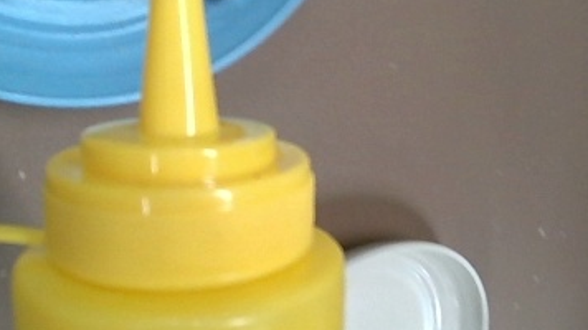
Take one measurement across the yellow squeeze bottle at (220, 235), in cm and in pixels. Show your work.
Actual size ≈ 4.3 cm
Edge pixels: (45, 235), (326, 235)
Apparent size = 326 − 45 = 281 px
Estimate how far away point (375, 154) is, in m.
0.319
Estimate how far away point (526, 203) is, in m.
0.410
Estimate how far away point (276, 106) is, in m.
0.276
